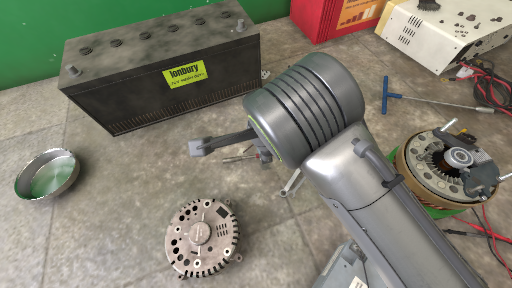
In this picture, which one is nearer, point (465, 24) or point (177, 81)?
point (177, 81)

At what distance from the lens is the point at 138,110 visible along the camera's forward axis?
2.003 ft

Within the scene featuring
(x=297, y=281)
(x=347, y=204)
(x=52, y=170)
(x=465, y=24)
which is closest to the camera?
(x=347, y=204)

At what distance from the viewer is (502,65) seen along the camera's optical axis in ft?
2.39

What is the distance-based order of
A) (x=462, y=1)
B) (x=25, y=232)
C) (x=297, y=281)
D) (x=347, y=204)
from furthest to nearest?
1. (x=462, y=1)
2. (x=25, y=232)
3. (x=297, y=281)
4. (x=347, y=204)

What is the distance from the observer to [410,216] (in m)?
0.14

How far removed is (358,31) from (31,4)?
1156 mm

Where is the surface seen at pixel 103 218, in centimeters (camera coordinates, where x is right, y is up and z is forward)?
(-38.6, -18.8, 52.3)

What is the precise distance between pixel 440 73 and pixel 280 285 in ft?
2.79

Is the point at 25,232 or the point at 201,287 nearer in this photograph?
the point at 201,287

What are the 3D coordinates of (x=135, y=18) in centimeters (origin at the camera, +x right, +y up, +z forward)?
(-44.6, 46.4, 76.5)

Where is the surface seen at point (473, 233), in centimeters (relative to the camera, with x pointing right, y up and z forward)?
(47.9, -19.7, 45.5)

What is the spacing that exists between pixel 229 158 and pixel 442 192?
44.7 cm

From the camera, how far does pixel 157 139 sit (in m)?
0.64

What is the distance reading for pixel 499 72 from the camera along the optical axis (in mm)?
713

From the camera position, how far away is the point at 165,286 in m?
0.44

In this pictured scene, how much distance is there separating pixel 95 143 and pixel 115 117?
128 mm

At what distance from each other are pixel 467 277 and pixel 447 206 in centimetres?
28.5

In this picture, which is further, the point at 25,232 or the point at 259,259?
the point at 25,232

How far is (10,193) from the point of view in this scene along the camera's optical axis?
572 millimetres

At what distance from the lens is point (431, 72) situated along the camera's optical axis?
28.73 inches

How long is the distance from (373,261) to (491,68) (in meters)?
0.99

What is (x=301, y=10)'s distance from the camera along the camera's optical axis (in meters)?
0.84
